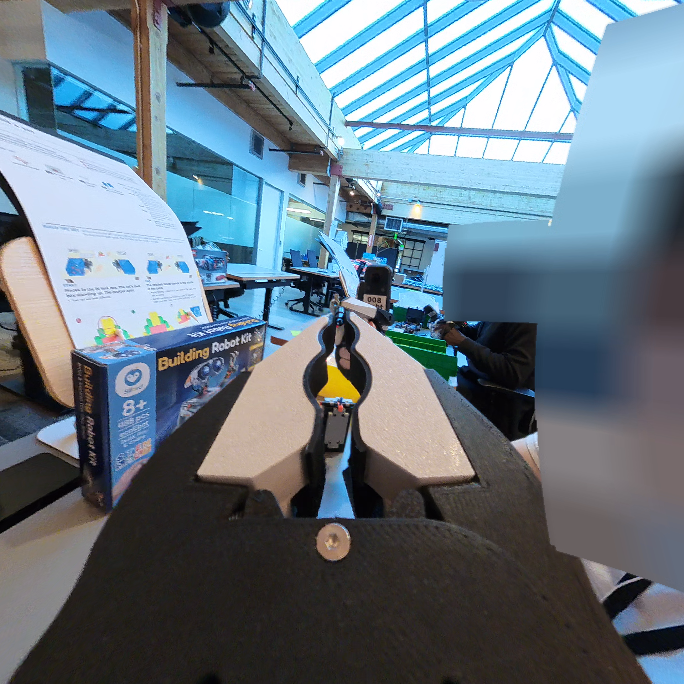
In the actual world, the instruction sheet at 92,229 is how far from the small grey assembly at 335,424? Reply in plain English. The distance separating the instruction sheet at 92,229 and the small grey assembly at 335,424 is roughly 50.8cm.
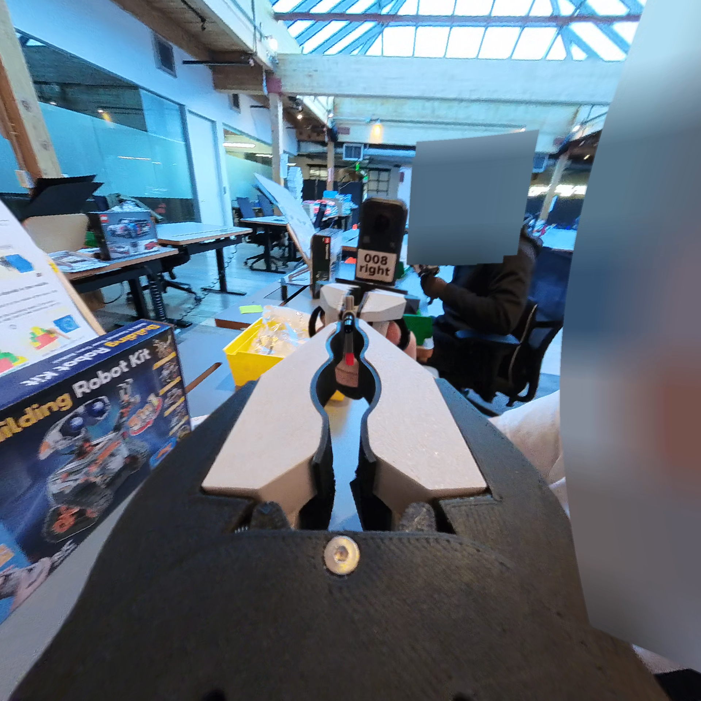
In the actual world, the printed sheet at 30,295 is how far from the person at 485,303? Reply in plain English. The distance separating the printed sheet at 30,295 and the person at 485,303 is roughly 118.2cm.
